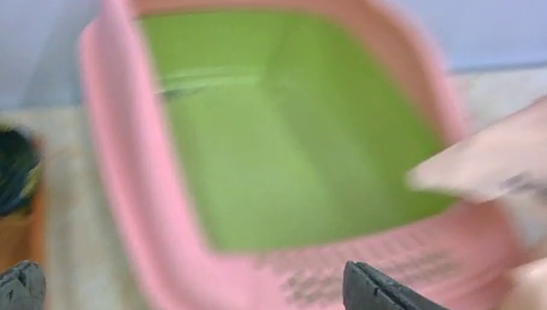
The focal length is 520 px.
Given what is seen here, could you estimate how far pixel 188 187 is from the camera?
462 millimetres

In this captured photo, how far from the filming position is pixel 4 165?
0.343 metres

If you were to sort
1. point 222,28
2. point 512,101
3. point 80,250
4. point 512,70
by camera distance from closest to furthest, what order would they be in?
1. point 80,250
2. point 222,28
3. point 512,101
4. point 512,70

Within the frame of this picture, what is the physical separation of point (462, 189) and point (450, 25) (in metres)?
0.406

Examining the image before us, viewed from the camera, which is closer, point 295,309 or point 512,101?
point 295,309

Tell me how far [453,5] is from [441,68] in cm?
26.3

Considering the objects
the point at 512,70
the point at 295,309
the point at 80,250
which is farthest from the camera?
the point at 512,70

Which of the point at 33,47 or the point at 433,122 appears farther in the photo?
the point at 33,47

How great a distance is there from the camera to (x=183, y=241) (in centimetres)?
29.1

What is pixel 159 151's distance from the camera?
1.035 feet

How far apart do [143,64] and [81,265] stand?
6.42 inches

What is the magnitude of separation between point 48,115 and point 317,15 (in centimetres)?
28.7

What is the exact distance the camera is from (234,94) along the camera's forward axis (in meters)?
0.568

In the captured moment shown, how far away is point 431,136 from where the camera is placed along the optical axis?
17.45 inches

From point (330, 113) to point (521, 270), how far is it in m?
0.315

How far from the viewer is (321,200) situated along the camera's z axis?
1.609 feet

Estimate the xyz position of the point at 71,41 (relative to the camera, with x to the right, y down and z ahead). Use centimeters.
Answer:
(-19.7, -11.1, 49.5)

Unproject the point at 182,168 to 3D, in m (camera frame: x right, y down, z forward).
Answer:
(-0.085, 0.012, 0.478)

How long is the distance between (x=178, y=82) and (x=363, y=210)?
0.759 feet

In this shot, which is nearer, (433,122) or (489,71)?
(433,122)

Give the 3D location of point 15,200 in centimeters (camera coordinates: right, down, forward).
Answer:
(-18.0, 3.1, 33.9)

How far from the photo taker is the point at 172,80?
1.812ft

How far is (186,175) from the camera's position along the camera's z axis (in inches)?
18.59
